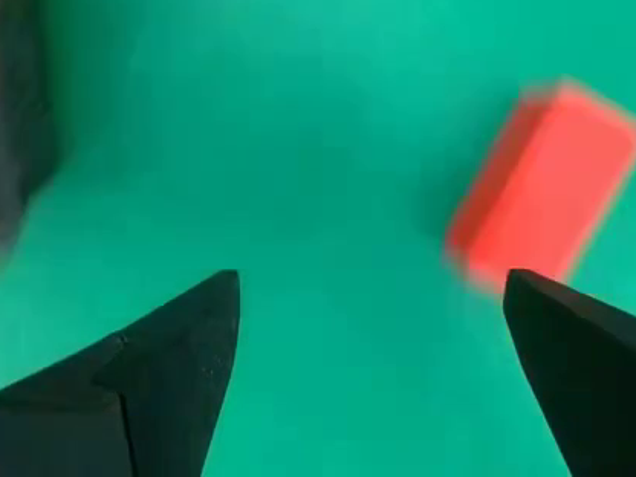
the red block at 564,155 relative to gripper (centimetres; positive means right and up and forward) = 6, 2, 4
